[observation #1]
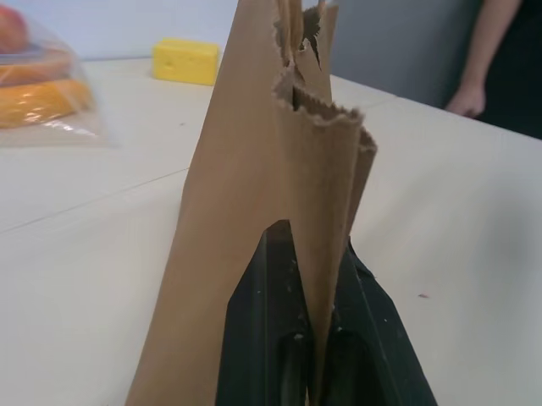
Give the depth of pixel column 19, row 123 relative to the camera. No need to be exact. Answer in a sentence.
Pixel column 19, row 123 sits 31 cm from the camera.
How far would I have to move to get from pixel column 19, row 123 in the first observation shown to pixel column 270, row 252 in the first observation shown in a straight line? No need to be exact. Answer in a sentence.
The direct distance between pixel column 19, row 123 in the first observation shown and pixel column 270, row 252 in the first observation shown works out to 35 cm.
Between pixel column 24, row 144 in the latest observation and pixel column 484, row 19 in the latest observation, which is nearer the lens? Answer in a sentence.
When pixel column 484, row 19 in the latest observation and pixel column 24, row 144 in the latest observation are compared by distance to the camera, the closer is pixel column 24, row 144 in the latest observation.
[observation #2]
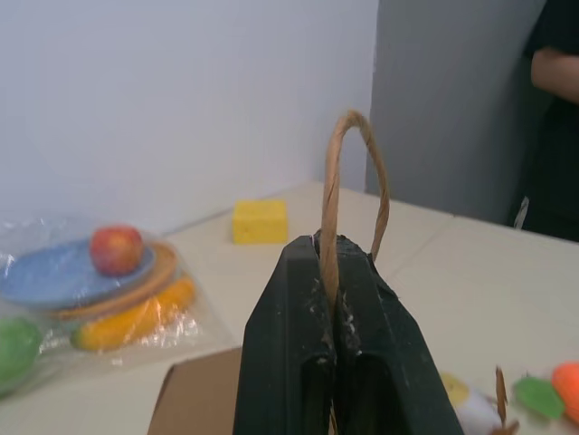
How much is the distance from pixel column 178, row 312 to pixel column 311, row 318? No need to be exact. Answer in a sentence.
The Euclidean distance from pixel column 178, row 312 to pixel column 311, row 318 measures 40 cm.
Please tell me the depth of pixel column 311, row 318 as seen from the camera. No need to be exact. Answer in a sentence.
From the lens, pixel column 311, row 318 is about 6 cm away.
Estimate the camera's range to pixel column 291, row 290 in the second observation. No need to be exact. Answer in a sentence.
The depth of pixel column 291, row 290 in the second observation is 7 cm.
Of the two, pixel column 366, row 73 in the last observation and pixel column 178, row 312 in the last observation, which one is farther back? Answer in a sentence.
Between pixel column 178, row 312 in the last observation and pixel column 366, row 73 in the last observation, the one that lies farther from the camera is pixel column 366, row 73 in the last observation.
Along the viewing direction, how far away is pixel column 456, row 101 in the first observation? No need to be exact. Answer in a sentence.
Relative to the camera, pixel column 456, row 101 in the first observation sits at a depth of 86 cm.
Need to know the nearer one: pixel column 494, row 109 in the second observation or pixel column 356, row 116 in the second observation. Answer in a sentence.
When pixel column 494, row 109 in the second observation and pixel column 356, row 116 in the second observation are compared by distance to the camera, the closer is pixel column 356, row 116 in the second observation.
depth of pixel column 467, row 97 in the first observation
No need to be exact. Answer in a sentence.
The camera's distance to pixel column 467, row 97 in the first observation comes out to 84 cm.
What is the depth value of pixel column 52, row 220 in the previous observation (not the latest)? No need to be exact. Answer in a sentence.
The image puts pixel column 52, row 220 in the previous observation (not the latest) at a depth of 23 cm.
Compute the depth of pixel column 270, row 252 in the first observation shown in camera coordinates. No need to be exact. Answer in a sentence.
Relative to the camera, pixel column 270, row 252 in the first observation shown sits at a depth of 7 cm.
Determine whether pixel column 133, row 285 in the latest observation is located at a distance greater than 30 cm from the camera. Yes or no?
yes
